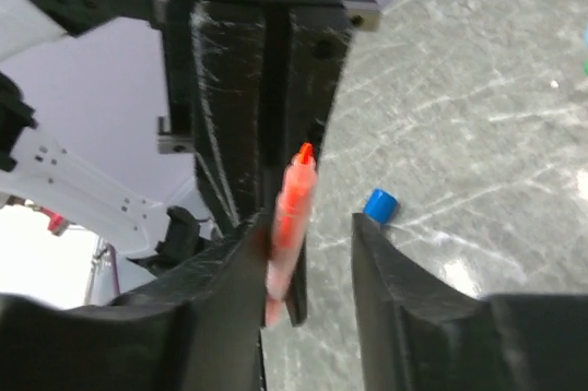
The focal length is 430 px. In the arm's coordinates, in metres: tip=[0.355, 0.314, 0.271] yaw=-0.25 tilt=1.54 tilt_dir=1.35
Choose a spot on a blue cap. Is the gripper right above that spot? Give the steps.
Blue cap: pixel (380, 205)
Where the gripper would land: (562, 360)
Error right in the picture: about -0.126 m
Error up in the picture: about 0.171 m
Picture right, in the arm's axes = (cos(yaw), sin(yaw)) = (cos(-0.25), sin(-0.25)) = (0.969, -0.247)
Picture up, in the arm's axes = (-sin(yaw), cos(yaw)) = (0.247, 0.969)
Move = error right * picture right + error up * picture up = -0.126 * (0.969, -0.247) + 0.171 * (0.247, 0.969) = (-0.080, 0.197) m
New position = tip + move = (0.355, 0.314) + (-0.080, 0.197) = (0.275, 0.511) m
Distance to move = sqrt((-0.080)^2 + 0.197^2) = 0.213 m
Lined up (within 0.02 m)? 0.213 >= 0.02, so no
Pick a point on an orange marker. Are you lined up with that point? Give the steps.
Orange marker: pixel (293, 203)
Where the gripper would land: (562, 360)
Error right in the picture: about 0.018 m, ignoring height (the point only appears left of the landing spot because of the viewpoint)
Error up in the picture: about -0.012 m, ignoring height (the point only appears above the landing spot because of the viewpoint)
Picture right, in the arm's axes = (cos(yaw), sin(yaw)) = (cos(-0.25), sin(-0.25)) = (0.969, -0.247)
Picture up, in the arm's axes = (-sin(yaw), cos(yaw)) = (0.247, 0.969)
Move = error right * picture right + error up * picture up = 0.018 * (0.969, -0.247) + (-0.012) * (0.247, 0.969) = (0.014, -0.016) m
New position = tip + move = (0.355, 0.314) + (0.014, -0.016) = (0.369, 0.298) m
Distance to move = sqrt(0.014^2 + (-0.016)^2) = 0.021 m
Lined up (within 0.02 m)? 0.021 >= 0.02, so no
